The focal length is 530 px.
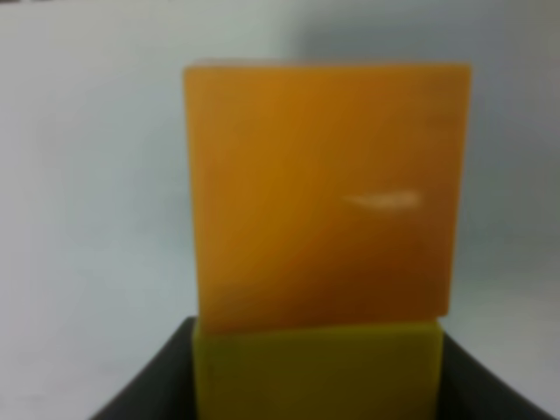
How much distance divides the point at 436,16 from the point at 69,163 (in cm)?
12.2

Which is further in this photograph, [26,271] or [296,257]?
[26,271]

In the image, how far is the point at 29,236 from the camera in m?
0.182

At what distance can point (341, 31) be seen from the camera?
0.157m

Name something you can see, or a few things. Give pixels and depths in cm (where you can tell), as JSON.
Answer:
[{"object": "orange block", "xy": [324, 192], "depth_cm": 9.3}, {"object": "yellow block", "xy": [315, 373]}]

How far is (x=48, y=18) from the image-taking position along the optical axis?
166 mm

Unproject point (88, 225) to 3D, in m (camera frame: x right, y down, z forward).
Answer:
(-0.064, 0.005, 0.178)

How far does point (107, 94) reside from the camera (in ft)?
0.553

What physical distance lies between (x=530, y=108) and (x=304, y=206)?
0.093 meters

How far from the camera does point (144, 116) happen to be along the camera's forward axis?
168 millimetres

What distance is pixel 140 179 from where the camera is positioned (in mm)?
173

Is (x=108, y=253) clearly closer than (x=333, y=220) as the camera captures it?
No

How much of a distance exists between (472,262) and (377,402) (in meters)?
0.076

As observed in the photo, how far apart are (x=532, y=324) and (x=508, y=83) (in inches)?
2.90

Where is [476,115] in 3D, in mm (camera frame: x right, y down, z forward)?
(57, -28, 156)

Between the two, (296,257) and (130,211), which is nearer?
(296,257)

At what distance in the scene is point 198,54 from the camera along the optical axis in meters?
0.162

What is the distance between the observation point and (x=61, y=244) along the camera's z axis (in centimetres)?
18.1
